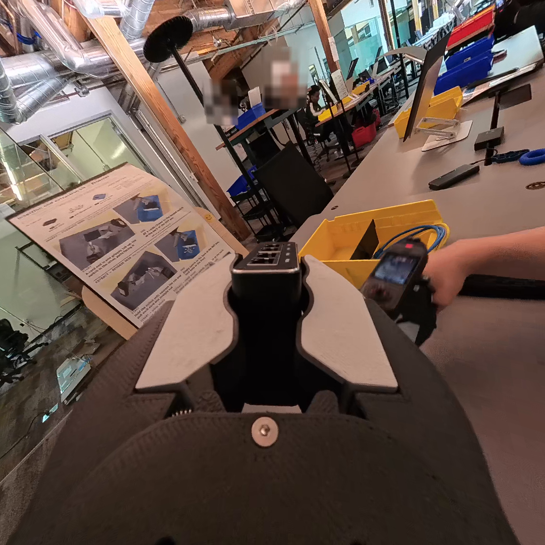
[request] Can you tell if the yellow bin at (333, 248) is closer to the camera than pixel (514, 101)? Write 1 for yes and 0 for no.
[reply] 1
[request] Depth to pixel (87, 161), please. Give it in metres.
[reply] 4.075 m
[request] Please report the distance between the lens and the grey table at (483, 383). Give it in metres.
[reply] 0.310 m
